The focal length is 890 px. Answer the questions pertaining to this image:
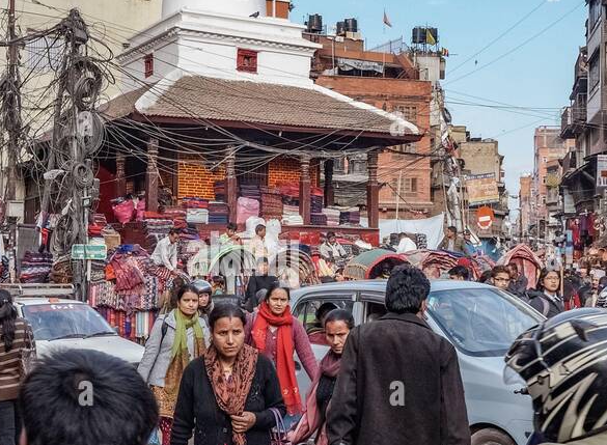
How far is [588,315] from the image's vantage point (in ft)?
7.55

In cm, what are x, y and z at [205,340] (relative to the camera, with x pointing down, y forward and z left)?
(110, 816, 91)

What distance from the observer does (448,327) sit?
822 cm

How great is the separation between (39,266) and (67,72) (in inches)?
178

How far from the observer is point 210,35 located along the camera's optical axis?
29.6 m

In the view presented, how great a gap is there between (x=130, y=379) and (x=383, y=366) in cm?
277

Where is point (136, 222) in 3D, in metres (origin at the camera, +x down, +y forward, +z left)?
(0.01, 25.29, 4.77)

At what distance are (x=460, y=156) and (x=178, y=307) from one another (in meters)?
65.9

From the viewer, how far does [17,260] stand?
68.9 ft

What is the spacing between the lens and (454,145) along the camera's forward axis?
52.5 meters

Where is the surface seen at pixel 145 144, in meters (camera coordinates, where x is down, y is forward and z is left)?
(-2.29, 26.58, 4.70)

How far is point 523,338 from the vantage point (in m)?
2.36

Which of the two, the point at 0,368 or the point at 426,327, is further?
the point at 0,368

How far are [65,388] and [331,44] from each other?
52.0m

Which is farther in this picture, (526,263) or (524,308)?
(526,263)

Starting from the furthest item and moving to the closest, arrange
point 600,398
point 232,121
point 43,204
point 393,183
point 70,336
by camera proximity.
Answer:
point 393,183 → point 232,121 → point 43,204 → point 70,336 → point 600,398

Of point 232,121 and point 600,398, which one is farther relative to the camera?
point 232,121

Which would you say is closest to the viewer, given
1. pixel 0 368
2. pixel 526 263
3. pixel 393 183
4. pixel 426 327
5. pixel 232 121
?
pixel 426 327

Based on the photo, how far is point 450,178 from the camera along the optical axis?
52705 millimetres

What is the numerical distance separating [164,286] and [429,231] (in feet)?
30.0

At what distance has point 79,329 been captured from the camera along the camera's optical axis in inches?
517

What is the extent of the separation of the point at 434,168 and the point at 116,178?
24.9 meters

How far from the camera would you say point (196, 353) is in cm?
810
